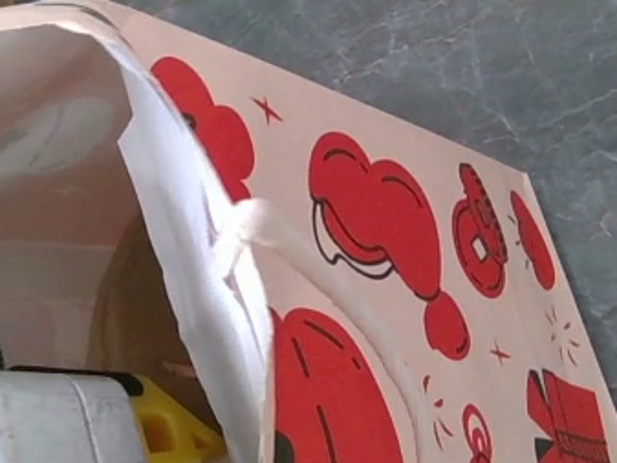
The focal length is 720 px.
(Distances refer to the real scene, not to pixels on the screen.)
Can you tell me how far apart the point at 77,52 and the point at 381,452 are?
8.7cm

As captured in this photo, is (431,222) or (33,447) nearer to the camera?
(33,447)

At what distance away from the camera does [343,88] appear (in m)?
0.38

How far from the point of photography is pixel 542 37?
0.33 m

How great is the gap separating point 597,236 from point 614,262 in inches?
0.51

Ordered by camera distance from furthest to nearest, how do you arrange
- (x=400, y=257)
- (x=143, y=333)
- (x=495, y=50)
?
(x=495, y=50)
(x=143, y=333)
(x=400, y=257)

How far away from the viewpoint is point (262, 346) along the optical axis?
0.10 m

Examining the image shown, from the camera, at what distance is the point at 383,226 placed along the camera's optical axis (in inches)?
6.42

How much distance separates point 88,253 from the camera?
20.4 cm

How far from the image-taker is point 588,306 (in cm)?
30.6

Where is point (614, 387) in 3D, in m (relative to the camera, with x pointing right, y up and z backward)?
(0.126, -0.065, -0.296)

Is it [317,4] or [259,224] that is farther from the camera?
[317,4]

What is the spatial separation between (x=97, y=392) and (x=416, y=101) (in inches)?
11.34

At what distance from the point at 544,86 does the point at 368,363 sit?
0.779 feet

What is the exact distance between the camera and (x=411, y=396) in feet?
0.46

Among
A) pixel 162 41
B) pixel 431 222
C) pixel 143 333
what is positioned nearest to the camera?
pixel 162 41

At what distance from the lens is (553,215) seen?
319 mm

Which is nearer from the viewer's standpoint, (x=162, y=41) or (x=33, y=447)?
(x=33, y=447)

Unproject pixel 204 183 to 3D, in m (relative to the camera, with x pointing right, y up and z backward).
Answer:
(-0.015, 0.007, -0.104)

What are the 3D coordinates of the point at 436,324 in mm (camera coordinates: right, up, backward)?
(30, -22, -167)

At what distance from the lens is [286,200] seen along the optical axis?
132mm

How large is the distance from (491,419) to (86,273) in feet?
0.39

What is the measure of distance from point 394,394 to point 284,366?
34 millimetres
